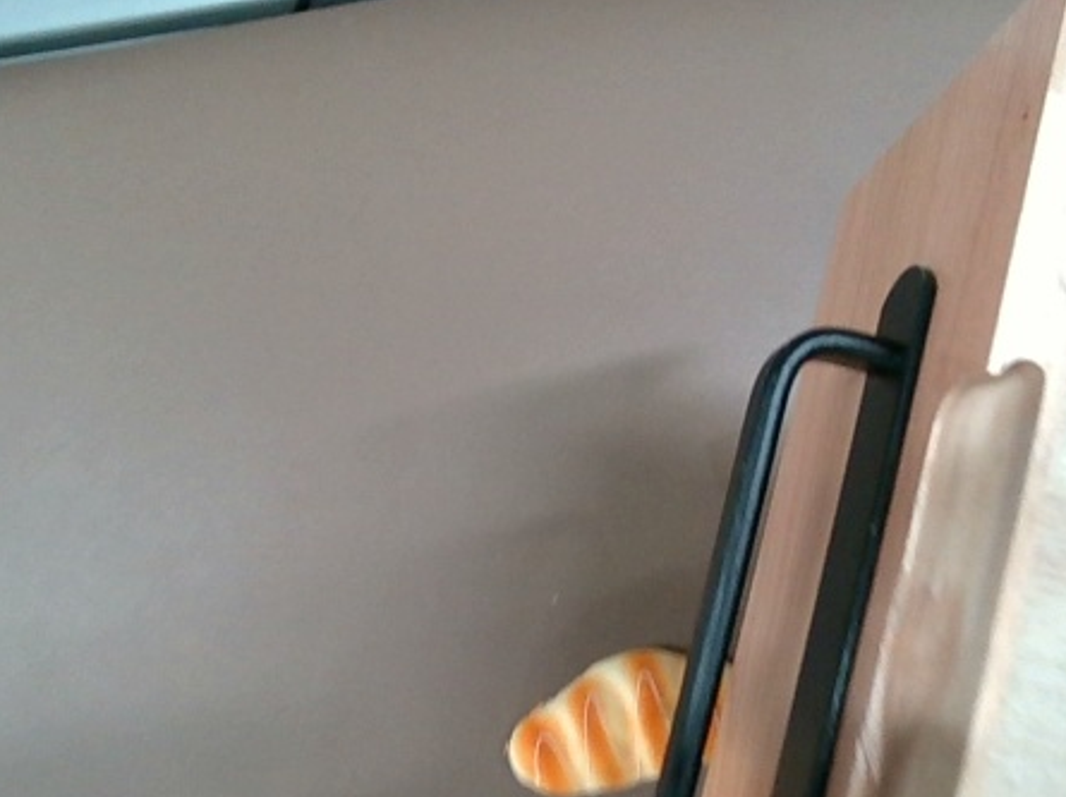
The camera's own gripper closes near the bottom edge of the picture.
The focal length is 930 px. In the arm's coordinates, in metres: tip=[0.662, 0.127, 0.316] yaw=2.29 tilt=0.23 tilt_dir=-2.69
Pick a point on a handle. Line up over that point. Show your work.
Handle: at (722, 585)
Going straight down, the gripper lands at: (511, 620)
Error right in the picture ≈ 0.052 m
Error up in the picture ≈ 0.030 m
Picture right, in the arm's axes = (cos(yaw), sin(yaw)) = (cos(2.29), sin(2.29)) = (-0.659, 0.752)
Picture up, in the arm's axes = (-sin(yaw), cos(yaw)) = (-0.752, -0.659)
Move = error right × picture right + error up × picture up = 0.052 × (-0.659, 0.752) + 0.030 × (-0.752, -0.659) = (-0.057, 0.019) m
Goal = tip + move = (0.662, 0.127) + (-0.057, 0.019) = (0.605, 0.146) m
Distance to move = √((-0.057)² + 0.019²) = 0.060 m
Already lined up (within 0.02 m)? 0.060 ≥ 0.02, so no
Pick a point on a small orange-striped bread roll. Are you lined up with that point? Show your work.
Small orange-striped bread roll: at (604, 724)
Going straight down, the gripper lands at: (511, 620)
Error right in the picture ≈ 0.044 m
Error up in the picture ≈ -0.047 m
Picture right, in the arm's axes = (cos(yaw), sin(yaw)) = (cos(2.29), sin(2.29)) = (-0.659, 0.752)
Picture up, in the arm's axes = (-sin(yaw), cos(yaw)) = (-0.752, -0.659)
Move = error right × picture right + error up × picture up = 0.044 × (-0.659, 0.752) + (-0.047) × (-0.752, -0.659) = (0.006, 0.064) m
Goal = tip + move = (0.662, 0.127) + (0.006, 0.064) = (0.668, 0.191) m
Distance to move = √(0.006² + 0.064²) = 0.064 m
Lined up (within 0.02 m)? 0.064 ≥ 0.02, so no
